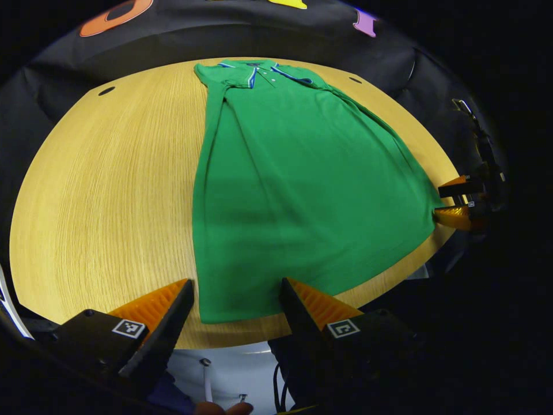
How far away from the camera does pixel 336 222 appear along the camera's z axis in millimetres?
170

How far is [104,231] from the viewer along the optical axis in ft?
0.388

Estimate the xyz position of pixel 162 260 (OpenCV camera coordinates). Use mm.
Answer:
(-94, 51, 126)

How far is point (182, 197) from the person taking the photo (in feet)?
0.504

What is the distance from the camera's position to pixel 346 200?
184mm

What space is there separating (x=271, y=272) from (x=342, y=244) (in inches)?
2.83

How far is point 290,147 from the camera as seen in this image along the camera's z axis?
0.659 feet

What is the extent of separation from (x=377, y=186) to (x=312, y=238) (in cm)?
12.2

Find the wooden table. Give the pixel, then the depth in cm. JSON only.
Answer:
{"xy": [103, 190], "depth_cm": 13.3}

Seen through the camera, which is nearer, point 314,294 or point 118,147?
point 314,294

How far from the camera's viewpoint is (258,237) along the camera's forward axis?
0.492ft

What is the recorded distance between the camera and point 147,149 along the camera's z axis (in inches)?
6.58

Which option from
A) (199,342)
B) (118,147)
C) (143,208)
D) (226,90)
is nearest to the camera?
(199,342)

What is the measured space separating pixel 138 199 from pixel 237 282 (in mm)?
129

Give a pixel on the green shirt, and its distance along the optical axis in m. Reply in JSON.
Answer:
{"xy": [299, 184], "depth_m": 0.179}

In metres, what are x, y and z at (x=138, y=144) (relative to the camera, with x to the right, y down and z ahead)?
(-0.165, -0.091, 0.168)

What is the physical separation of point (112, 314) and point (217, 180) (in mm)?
152

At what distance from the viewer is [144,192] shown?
14.6 cm

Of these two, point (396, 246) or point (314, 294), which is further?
point (396, 246)
